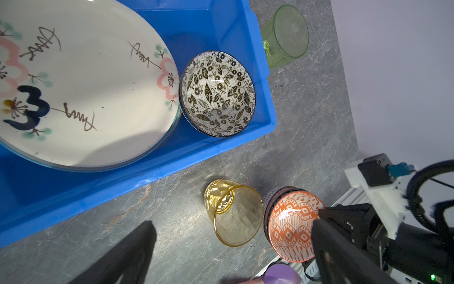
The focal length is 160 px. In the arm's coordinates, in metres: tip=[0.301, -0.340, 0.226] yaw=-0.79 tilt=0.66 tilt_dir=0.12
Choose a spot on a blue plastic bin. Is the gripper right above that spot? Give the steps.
Blue plastic bin: at (45, 196)
Going straight down, the gripper lands at: (176, 174)
Offset right in the picture: about -0.165 m
Offset up in the picture: about -0.013 m
Picture right, in the arm's axes = (cos(yaw), sin(yaw)) = (cos(-0.79), sin(-0.79)) = (0.704, -0.710)
Picture up, in the arm's axes = (-sin(yaw), cos(yaw)) = (0.710, 0.704)
Move = offset right * picture right + offset up * picture up = -0.165 * (0.704, -0.710) + (-0.013) * (0.710, 0.704) = (-0.125, 0.108) m
New position = tip + move = (0.301, -0.340) + (-0.125, 0.108) = (0.176, -0.232) m
Distance to move = sqrt((-0.125)^2 + 0.108^2) = 0.165 m
Lined up (within 0.02 m)? 0.165 >= 0.02, so no
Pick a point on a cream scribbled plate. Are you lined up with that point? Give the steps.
Cream scribbled plate: at (90, 110)
Going straight down, the gripper lands at: (176, 174)
Offset right in the picture: about -0.111 m
Offset up in the picture: about 0.089 m
Picture right, in the arm's axes = (cos(yaw), sin(yaw)) = (cos(-0.79), sin(-0.79)) = (0.704, -0.710)
Picture up, in the arm's axes = (-sin(yaw), cos(yaw)) = (0.710, 0.704)
Move = offset right * picture right + offset up * picture up = -0.111 * (0.704, -0.710) + 0.089 * (0.710, 0.704) = (-0.015, 0.141) m
New position = tip + move = (0.301, -0.340) + (-0.015, 0.141) = (0.286, -0.199) m
Distance to move = sqrt((-0.015)^2 + 0.141^2) = 0.142 m
Lined up (within 0.02 m)? 0.142 >= 0.02, so no
